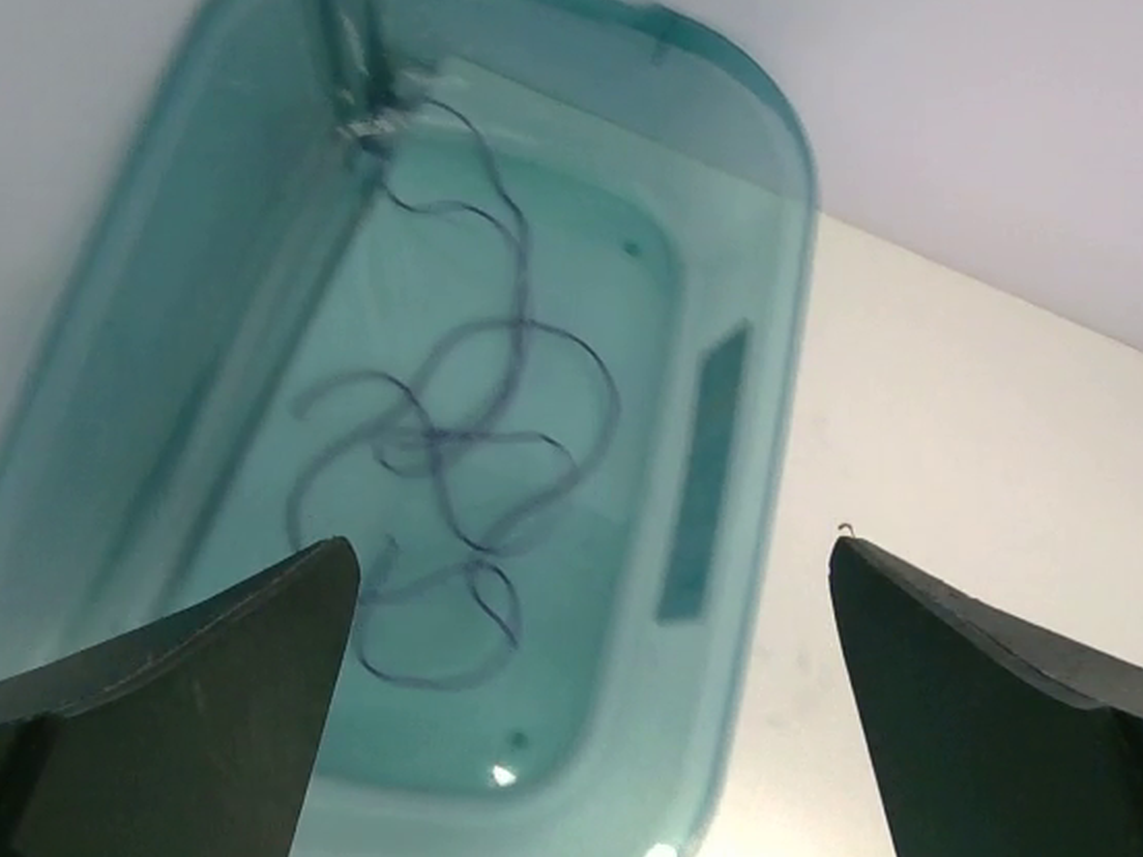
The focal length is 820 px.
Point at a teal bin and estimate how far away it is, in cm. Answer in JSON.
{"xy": [440, 286], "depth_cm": 38.8}
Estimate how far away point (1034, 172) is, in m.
0.34
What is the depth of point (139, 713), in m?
0.08
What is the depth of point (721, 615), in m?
0.29
